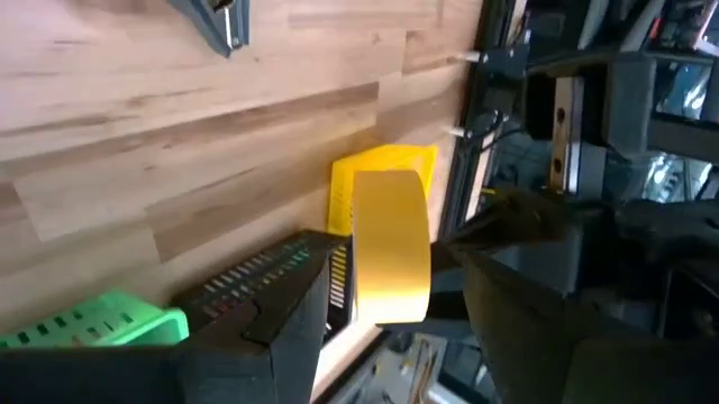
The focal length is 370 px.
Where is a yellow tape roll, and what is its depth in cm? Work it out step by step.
Location: (390, 223)
Edge pixels: (391, 171), (391, 322)
Apparent size = 322 - 171 = 151 px
Physical size ≈ 5.5 cm
Depth = focal length × physical size / apparent size = 370 × 5.5 / 151 = 13.5 cm
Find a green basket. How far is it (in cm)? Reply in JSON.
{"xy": [110, 320], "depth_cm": 18.7}
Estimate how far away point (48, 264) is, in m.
0.182
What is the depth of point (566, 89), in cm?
14.0
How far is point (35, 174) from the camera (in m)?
0.165
